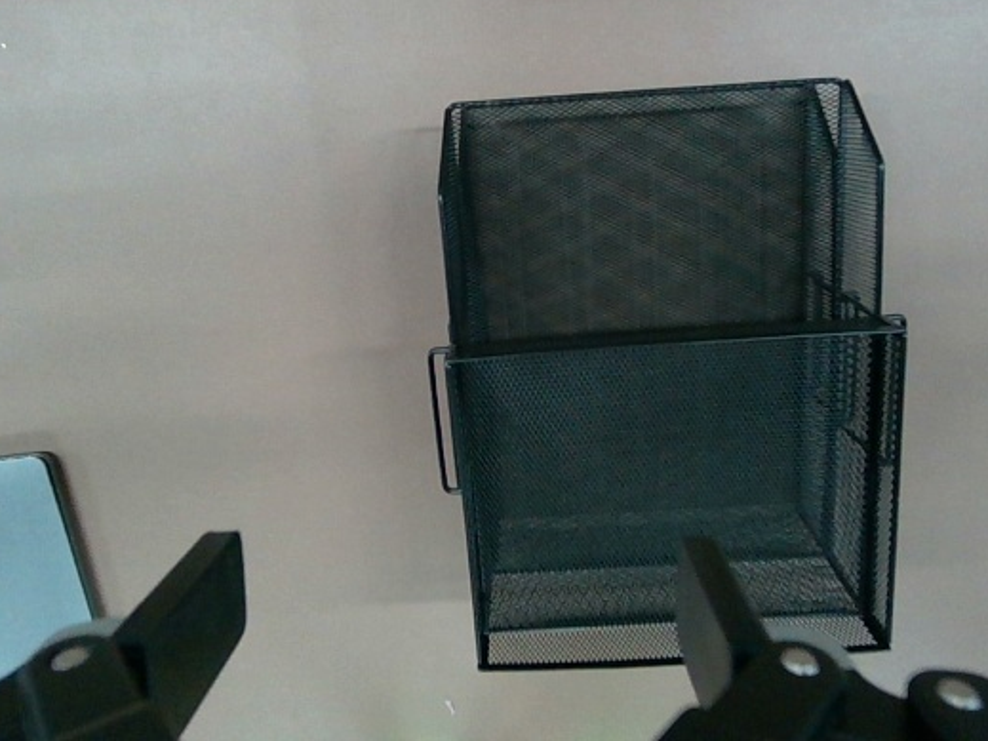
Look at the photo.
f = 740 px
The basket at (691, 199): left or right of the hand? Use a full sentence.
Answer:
To grasp the basket at (691, 199), the jaws have to slide right.
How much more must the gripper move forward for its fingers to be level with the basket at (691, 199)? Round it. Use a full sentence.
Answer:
Ignoring sideways offset, the basket at (691, 199) is ahead of the fingertips along the gripper's pointing direction by 37 centimetres.
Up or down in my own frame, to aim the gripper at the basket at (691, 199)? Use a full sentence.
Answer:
For pointing at the basket at (691, 199), the required vertical shift in the gripper's frame is up.
